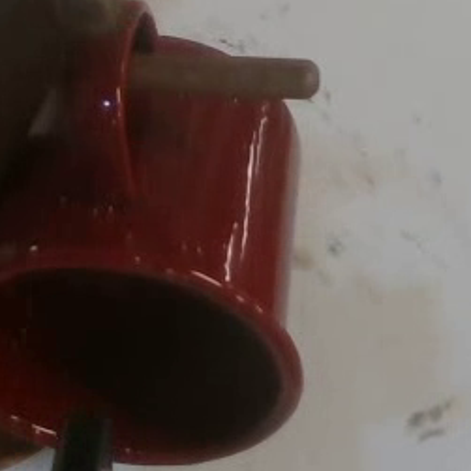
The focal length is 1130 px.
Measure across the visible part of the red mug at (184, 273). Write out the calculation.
Physical span ~ 8.0 cm
Edge pixels: (6, 182), (282, 323)
Span in pixels = sqrt((282 - 6)**2 + (323 - 182)**2) = 310 px
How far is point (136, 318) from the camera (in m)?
0.366
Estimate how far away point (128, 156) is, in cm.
27.5
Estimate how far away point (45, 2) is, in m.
0.242
